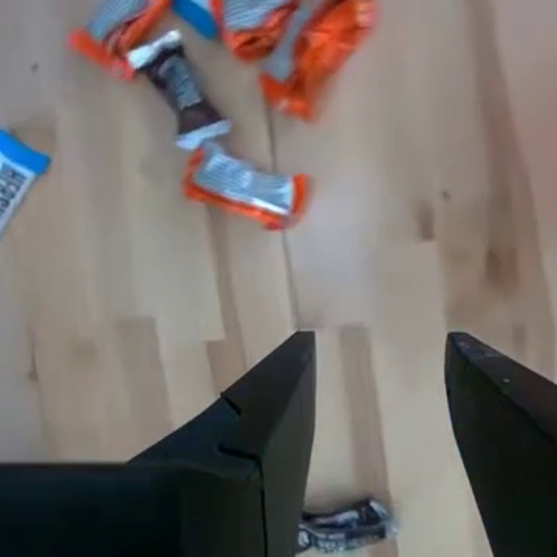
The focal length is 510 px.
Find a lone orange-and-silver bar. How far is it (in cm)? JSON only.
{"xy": [248, 186], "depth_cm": 27.0}
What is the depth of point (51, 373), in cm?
32.2
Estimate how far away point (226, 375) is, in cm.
30.7
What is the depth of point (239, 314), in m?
0.30
